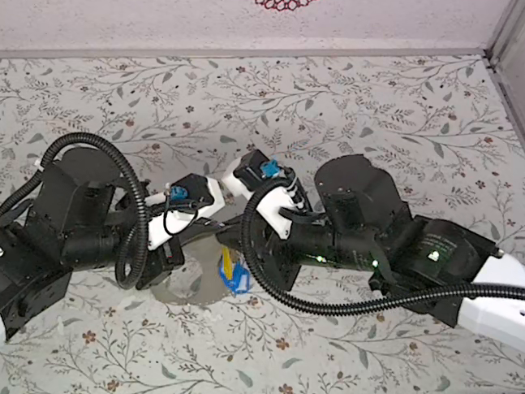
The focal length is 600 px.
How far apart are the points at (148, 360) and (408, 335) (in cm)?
37.8
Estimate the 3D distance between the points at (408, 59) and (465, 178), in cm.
28.9
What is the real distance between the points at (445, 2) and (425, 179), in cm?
37.4
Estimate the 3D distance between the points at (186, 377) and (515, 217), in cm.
60.4
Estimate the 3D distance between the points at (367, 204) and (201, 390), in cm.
43.5
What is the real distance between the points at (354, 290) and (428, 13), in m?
0.60
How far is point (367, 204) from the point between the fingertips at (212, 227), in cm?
21.2
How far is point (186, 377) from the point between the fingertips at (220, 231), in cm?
25.9
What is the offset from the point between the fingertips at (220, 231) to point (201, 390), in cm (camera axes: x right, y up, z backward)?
-2.0, -23.9, -10.6
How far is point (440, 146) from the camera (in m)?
1.10
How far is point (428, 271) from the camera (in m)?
0.52
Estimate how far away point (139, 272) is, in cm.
64.4
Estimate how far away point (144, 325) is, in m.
0.89
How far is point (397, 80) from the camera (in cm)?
119.5
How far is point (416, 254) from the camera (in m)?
0.54
